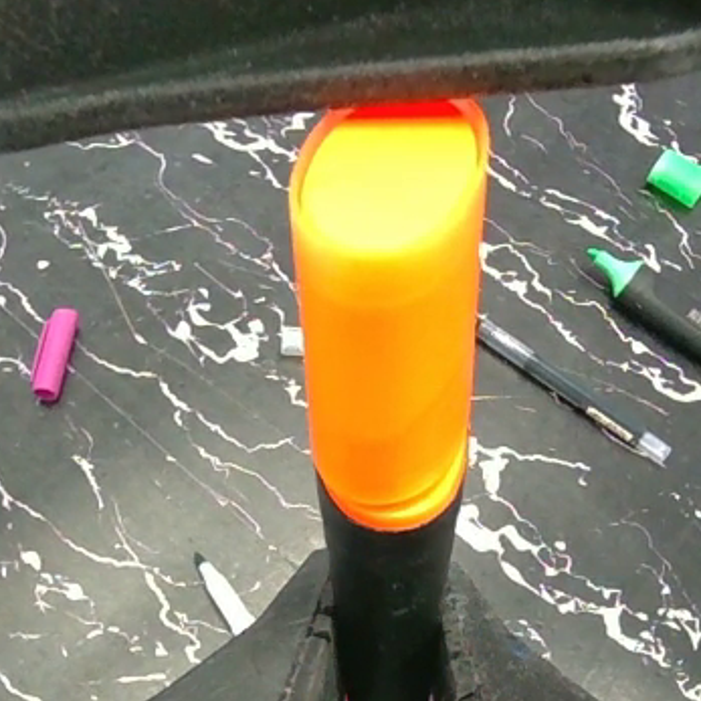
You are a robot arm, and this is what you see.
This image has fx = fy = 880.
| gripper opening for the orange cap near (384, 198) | 1.5 centimetres. |
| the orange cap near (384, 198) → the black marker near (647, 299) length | 40.7 centimetres. |
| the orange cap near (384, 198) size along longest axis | 3.9 centimetres. |
